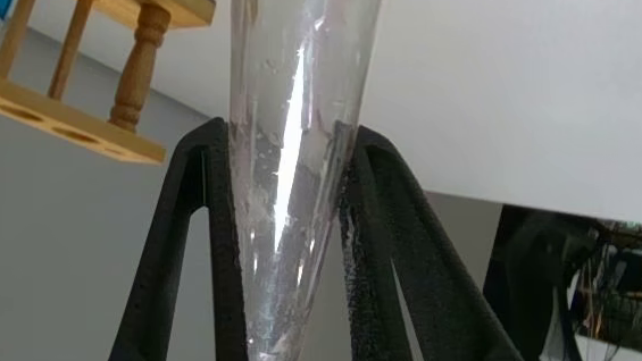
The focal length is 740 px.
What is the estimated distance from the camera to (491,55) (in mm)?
341

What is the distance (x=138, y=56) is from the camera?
0.350 meters

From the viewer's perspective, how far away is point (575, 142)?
1.433ft

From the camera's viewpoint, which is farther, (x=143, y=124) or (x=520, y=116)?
(x=143, y=124)

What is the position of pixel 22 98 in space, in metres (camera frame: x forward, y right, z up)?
(0.286, -0.122, 0.034)

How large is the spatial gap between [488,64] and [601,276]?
264.3 centimetres

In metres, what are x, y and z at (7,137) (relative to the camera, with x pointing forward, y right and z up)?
(0.526, -0.236, 0.032)

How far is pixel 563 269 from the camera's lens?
265.1 centimetres

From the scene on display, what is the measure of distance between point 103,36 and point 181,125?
0.171 m

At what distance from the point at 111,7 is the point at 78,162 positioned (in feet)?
0.780

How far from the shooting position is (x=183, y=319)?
669 mm

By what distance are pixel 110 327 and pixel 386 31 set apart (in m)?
0.394

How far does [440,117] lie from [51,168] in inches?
11.87

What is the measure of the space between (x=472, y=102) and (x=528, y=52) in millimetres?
91

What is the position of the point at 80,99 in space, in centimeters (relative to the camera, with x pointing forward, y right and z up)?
(56.8, -19.3, 6.5)

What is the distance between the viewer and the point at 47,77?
54.1 centimetres

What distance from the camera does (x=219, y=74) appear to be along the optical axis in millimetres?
500

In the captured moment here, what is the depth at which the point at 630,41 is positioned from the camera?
0.953 ft

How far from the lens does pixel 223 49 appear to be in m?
0.443
